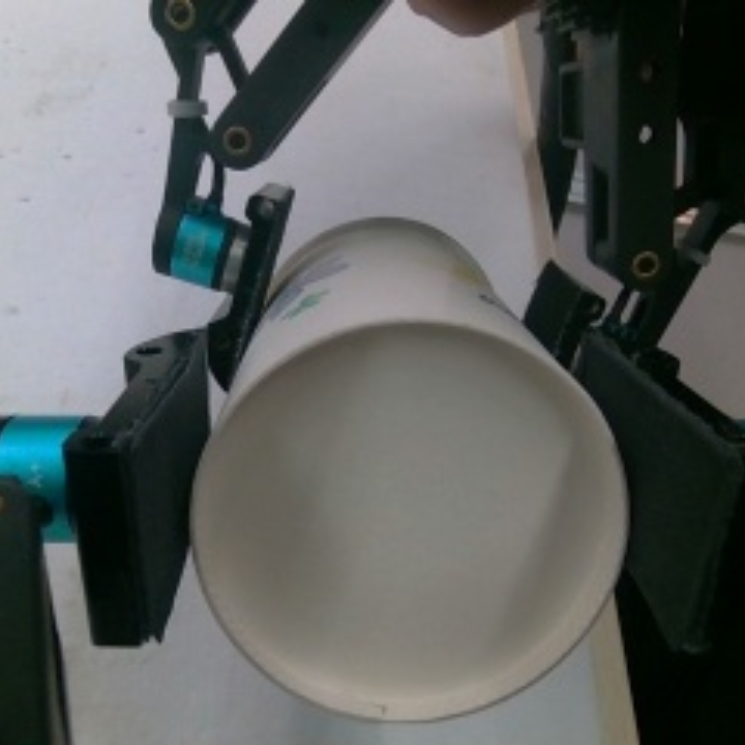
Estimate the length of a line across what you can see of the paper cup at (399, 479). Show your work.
Real size: about 5.2 cm
Edge pixels: (225, 627), (548, 355)
Size in pixels = sqrt((548 - 225)^2 + (627 - 355)^2) = 422 px
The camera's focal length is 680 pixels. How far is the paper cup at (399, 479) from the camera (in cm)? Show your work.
Distance = focal length * real size / size in pixels = 680 * 5.2 / 422 = 8.4 cm
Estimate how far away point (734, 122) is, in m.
0.121
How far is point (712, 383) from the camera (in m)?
0.967
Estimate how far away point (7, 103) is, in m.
0.292
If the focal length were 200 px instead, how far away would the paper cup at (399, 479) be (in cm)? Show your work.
Distance = focal length * real size / size in pixels = 200 * 5.2 / 422 = 2.5 cm
